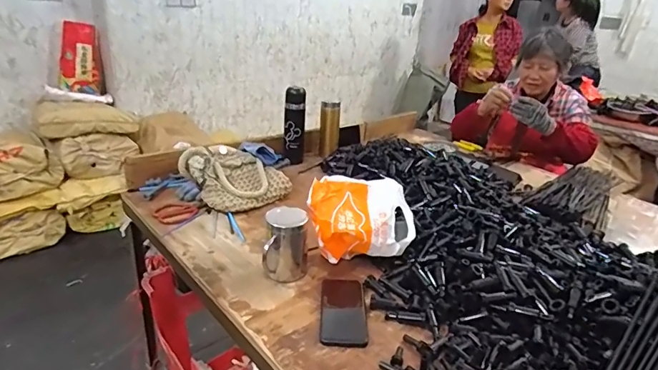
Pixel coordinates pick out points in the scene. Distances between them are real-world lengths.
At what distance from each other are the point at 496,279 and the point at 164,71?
218.3 cm

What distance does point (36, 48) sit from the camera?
2002mm

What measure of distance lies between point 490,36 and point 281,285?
2239 millimetres

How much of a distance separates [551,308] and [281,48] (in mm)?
2335

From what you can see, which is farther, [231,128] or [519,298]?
[231,128]

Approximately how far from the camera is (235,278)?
802 mm

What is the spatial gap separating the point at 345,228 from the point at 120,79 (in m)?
2.075

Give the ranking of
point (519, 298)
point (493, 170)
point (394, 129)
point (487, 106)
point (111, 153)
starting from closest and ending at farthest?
1. point (519, 298)
2. point (493, 170)
3. point (487, 106)
4. point (394, 129)
5. point (111, 153)

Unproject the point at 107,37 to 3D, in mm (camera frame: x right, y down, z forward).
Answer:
(-1155, -771, 2257)

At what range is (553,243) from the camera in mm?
856

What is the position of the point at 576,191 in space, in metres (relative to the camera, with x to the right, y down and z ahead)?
(0.651, 0.018, 1.140)

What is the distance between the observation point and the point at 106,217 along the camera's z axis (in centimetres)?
216.7

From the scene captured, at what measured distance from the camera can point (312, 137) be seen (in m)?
1.449

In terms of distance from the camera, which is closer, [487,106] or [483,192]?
[483,192]

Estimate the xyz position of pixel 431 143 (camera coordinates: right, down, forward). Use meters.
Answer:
(0.369, -0.148, 1.556)

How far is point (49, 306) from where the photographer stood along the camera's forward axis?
1759 mm

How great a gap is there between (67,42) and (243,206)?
5.491ft

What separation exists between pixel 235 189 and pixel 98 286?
117.3 centimetres

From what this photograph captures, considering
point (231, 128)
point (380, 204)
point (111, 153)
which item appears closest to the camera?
point (380, 204)

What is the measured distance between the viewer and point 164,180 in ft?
3.656

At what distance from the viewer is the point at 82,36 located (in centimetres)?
212.1

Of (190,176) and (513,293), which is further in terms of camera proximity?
(190,176)

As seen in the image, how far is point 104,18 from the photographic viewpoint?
221.5 cm
